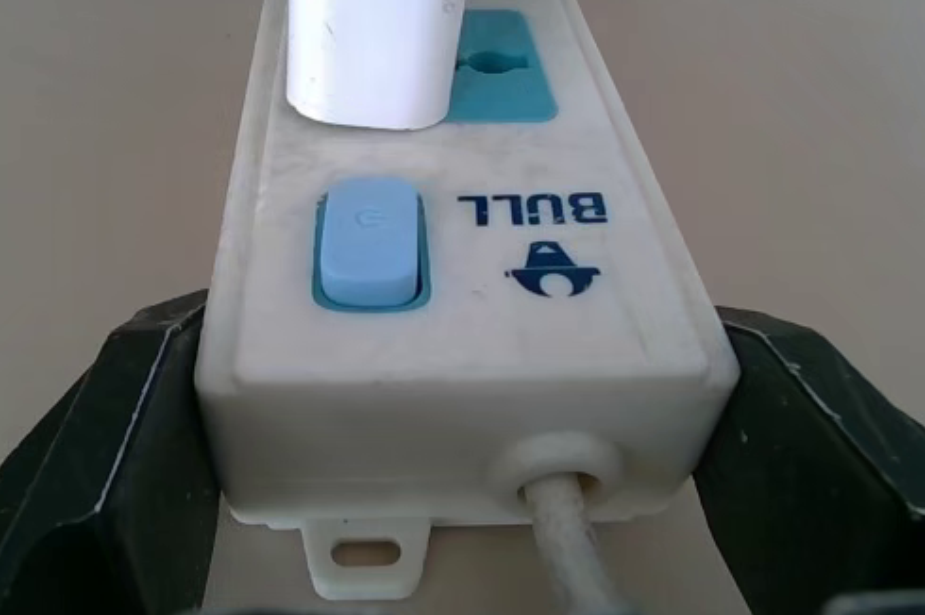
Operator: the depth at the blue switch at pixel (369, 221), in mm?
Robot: 83 millimeters.
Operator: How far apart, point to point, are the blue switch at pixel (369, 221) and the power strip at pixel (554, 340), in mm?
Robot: 24 millimeters.
